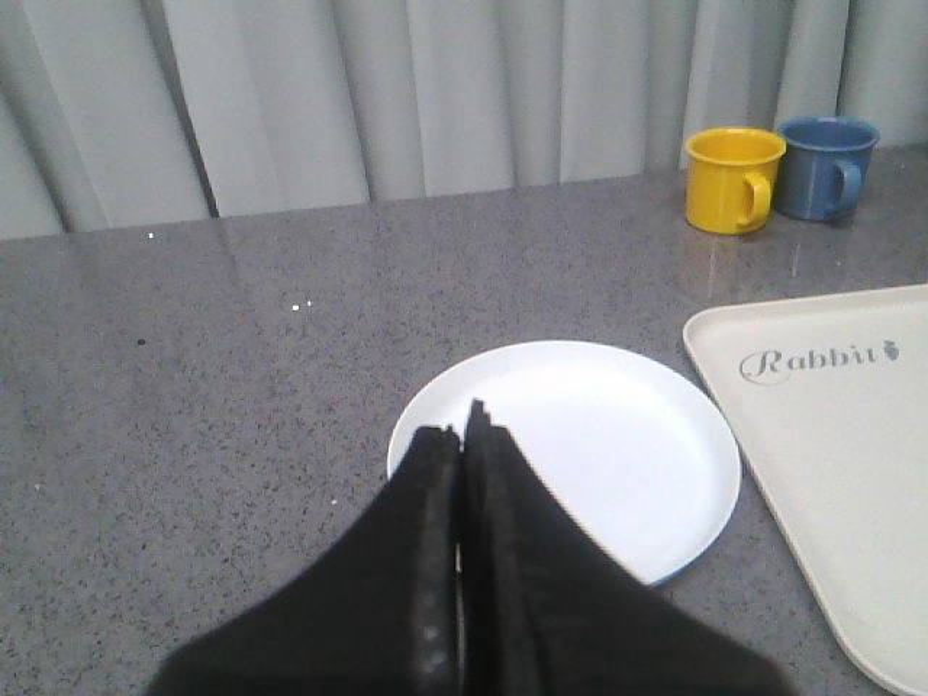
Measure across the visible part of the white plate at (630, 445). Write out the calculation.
Physical size ≈ 18.2 cm
Edges: (432, 379), (733, 507)
Apparent size = √((733 - 432)² + (507 - 379)²) = 327 px
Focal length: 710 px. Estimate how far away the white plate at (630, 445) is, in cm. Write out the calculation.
Distance from the camera = focal length × physical size / apparent size = 710 × 18.2 / 327 = 39.5 cm
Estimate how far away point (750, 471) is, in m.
0.369
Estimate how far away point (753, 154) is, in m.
0.584
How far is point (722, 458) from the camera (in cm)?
37.0
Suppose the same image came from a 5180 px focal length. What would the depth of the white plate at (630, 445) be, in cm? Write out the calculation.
Distance from the camera = focal length × physical size / apparent size = 5180 × 18.2 / 327 = 288.3 cm
